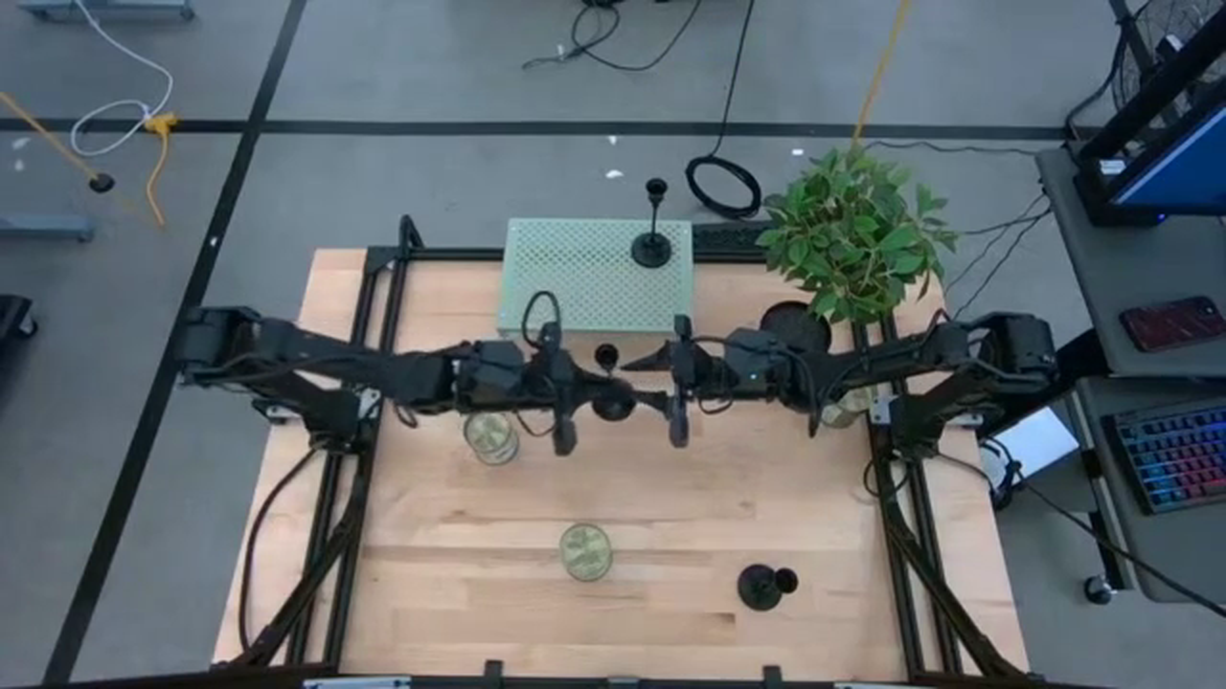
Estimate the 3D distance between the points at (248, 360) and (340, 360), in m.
0.094
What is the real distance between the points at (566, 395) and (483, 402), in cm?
10.7
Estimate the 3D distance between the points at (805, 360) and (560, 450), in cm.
34.1
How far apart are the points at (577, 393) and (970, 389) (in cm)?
49.7
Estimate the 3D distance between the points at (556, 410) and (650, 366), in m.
0.153
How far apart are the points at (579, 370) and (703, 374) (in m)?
0.168
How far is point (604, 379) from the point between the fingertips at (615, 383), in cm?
2.1
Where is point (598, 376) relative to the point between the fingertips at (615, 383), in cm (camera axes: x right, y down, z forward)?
-2.4, -1.2, -1.4
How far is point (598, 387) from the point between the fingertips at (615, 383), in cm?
3.3
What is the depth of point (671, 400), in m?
0.834
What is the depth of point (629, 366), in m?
0.866
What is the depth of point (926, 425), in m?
0.877
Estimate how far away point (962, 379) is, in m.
0.784
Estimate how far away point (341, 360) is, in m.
0.712
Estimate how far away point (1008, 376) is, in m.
0.666
